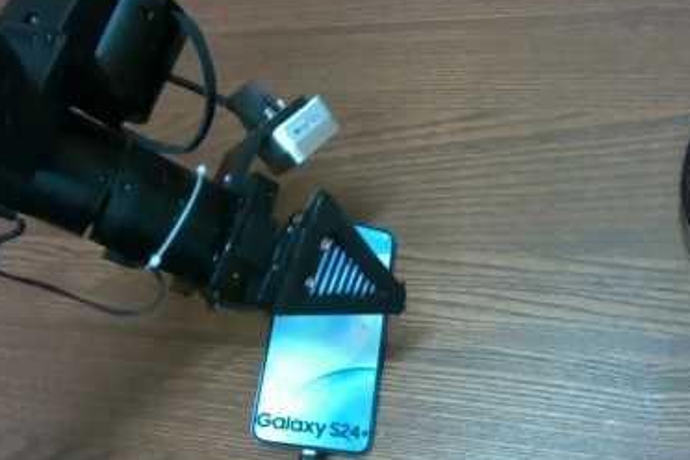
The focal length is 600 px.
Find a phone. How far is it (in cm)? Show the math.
Pixel: (327, 347)
Opposite edges: (261, 371), (377, 387)
Size in the image = √((377 − 261)² + (387 − 371)²) = 117 px
True size ≈ 7.9 cm
Depth = focal length × true size ÷ size in the image = 600 × 7.9 ÷ 117 = 40.5 cm
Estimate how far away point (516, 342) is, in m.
0.399
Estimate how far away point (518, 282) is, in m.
0.413
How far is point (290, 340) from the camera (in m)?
0.408
